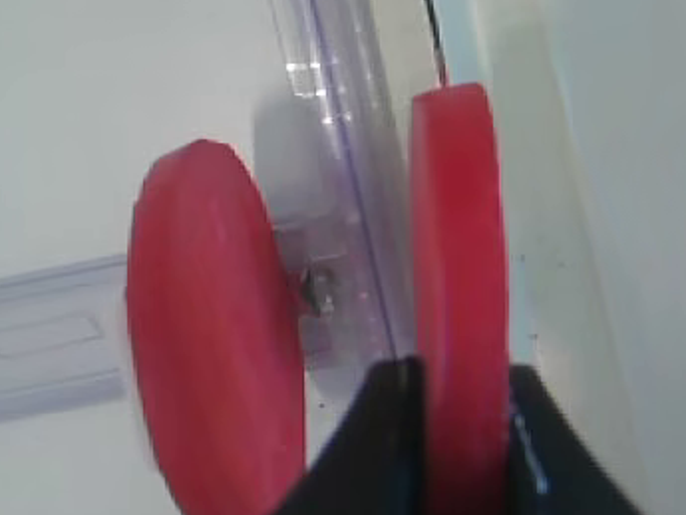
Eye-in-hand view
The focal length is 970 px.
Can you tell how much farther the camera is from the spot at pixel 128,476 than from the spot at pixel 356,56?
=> About 1.4 inches.
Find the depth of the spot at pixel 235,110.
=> About 9.1 inches.
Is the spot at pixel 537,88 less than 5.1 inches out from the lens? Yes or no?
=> No.
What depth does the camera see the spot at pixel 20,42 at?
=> About 9.2 inches.
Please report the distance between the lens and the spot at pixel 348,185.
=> About 9.1 inches.
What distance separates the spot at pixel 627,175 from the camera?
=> About 8.8 inches.
